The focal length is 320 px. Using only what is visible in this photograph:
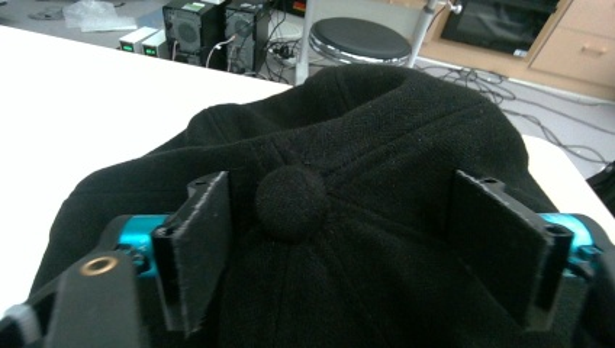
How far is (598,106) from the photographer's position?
6.560 feet

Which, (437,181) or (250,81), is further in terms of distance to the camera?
(250,81)

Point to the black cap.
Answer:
(348,145)

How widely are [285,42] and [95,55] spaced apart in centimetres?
166.1

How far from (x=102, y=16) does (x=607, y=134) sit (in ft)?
10.050

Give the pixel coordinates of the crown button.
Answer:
(292,202)

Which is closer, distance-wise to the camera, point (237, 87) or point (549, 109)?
point (237, 87)

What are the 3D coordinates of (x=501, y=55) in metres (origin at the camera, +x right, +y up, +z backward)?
(1.275, 0.775, -2.058)

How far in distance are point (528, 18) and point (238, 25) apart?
1.767 meters

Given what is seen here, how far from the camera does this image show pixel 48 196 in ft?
0.624

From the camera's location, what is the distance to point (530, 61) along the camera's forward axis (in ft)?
6.651

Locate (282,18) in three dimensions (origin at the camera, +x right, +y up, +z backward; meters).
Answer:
(-0.187, 1.158, -2.339)

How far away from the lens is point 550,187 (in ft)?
0.977

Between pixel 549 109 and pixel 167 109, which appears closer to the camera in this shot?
pixel 167 109

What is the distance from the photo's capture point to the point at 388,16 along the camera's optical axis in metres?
1.556

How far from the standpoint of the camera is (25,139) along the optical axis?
8.74 inches

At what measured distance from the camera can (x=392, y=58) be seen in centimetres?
88.7

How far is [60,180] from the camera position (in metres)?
0.200

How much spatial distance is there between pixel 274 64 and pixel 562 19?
1.700 metres
